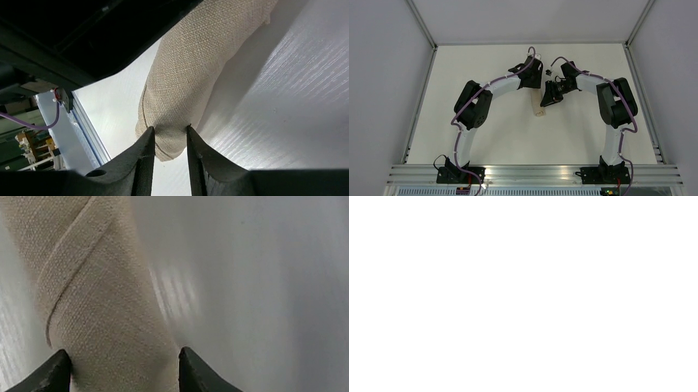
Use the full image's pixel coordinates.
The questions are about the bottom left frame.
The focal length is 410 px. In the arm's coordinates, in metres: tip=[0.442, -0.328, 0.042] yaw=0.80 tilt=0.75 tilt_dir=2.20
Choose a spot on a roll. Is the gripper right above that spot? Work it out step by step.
Roll: at (89, 248)
Spot straight below the gripper: (120, 350)
Offset right in the image: about -0.011 m
Offset up in the image: about 0.038 m
Image right, in the arm's axes = (cos(yaw), sin(yaw)) = (cos(0.80), sin(0.80)) = (0.697, 0.717)
Image up, in the arm's axes = (-sin(yaw), cos(yaw)) = (-0.717, 0.697)
Move = offset right * image right + offset up * image up = -0.011 * (0.697, 0.717) + 0.038 * (-0.717, 0.697) = (-0.035, 0.019) m
New position = tip + move = (0.442, -0.328) + (-0.035, 0.019) = (0.407, -0.309) m
Distance to move = sqrt((-0.035)^2 + 0.019^2) = 0.040 m
Lined up (within 0.02 m)? 0.040 >= 0.02, so no
